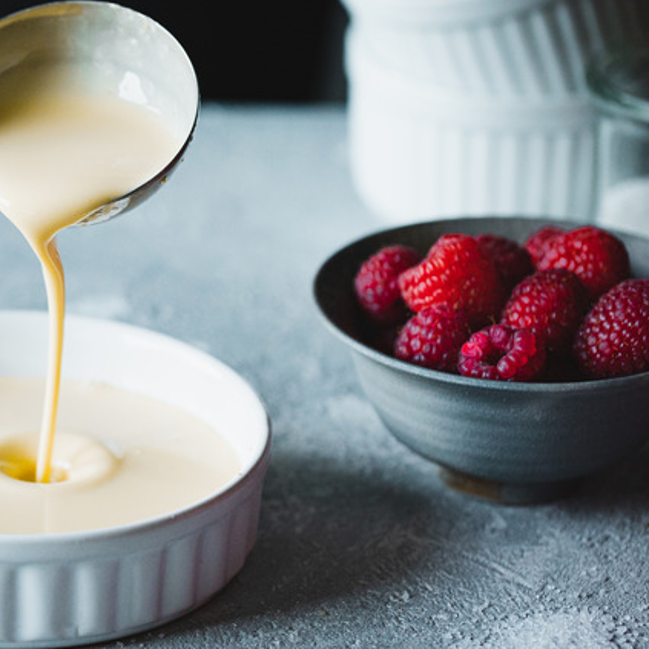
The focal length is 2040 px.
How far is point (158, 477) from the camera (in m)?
0.512
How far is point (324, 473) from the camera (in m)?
0.557
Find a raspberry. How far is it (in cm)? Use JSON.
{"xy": [628, 332], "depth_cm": 50.8}
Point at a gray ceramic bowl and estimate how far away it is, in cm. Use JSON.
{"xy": [520, 415], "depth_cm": 50.5}
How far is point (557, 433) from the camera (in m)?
0.508
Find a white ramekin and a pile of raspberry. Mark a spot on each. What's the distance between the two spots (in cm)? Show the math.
White ramekin: pixel (465, 149), depth ≈ 68.6 cm
Pile of raspberry: pixel (520, 306), depth ≈ 51.9 cm
Difference across the image ≈ 5.5 cm
Depth difference = 68.6 - 51.9 = 16.7 cm
Distance = √(difference across the image² + depth difference²) = √(5.5² + 16.7²) = 17.6 cm
